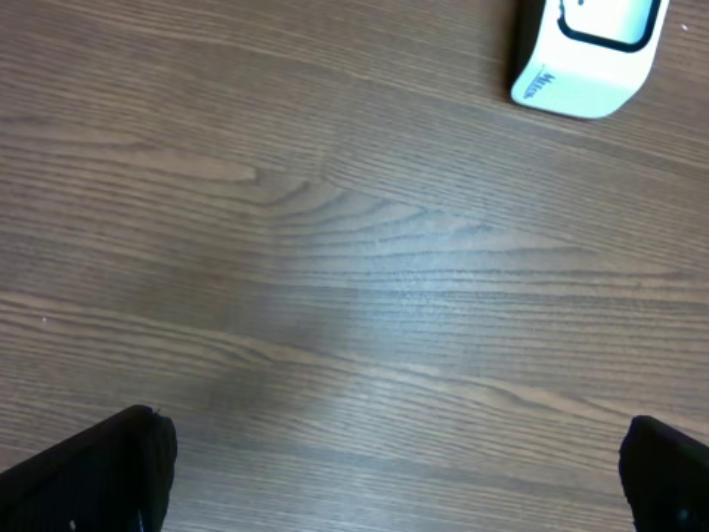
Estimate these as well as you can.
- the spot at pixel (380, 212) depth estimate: 14 inches
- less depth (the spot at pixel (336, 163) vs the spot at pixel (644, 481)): the spot at pixel (644, 481)
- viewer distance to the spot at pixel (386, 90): 15 inches
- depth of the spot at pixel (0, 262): 14 inches
